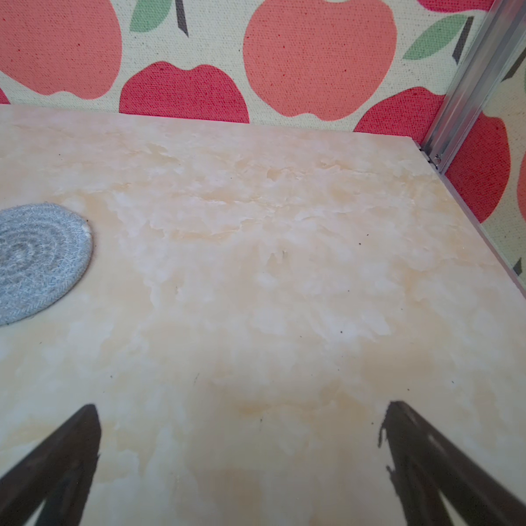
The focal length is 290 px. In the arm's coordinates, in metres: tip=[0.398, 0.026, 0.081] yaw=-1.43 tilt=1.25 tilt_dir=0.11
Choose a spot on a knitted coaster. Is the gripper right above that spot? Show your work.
Knitted coaster: pixel (8, 266)
Spot straight below the gripper: (229, 468)
Error right in the picture ≈ -0.158 m
Error up in the picture ≈ 0.110 m
Picture right, in the arm's axes = (cos(yaw), sin(yaw)) = (cos(-1.43), sin(-1.43)) = (0.140, -0.990)
Picture up, in the arm's axes = (-sin(yaw), cos(yaw)) = (0.990, 0.140)
Move = error right · picture right + error up · picture up = -0.158 · (0.140, -0.990) + 0.110 · (0.990, 0.140) = (0.087, 0.172) m
Goal = tip + move = (0.398, 0.026) + (0.087, 0.172) = (0.485, 0.198) m
Distance to move = √(0.087² + 0.172²) = 0.193 m
Lined up (within 0.02 m)? 0.193 ≥ 0.02, so no
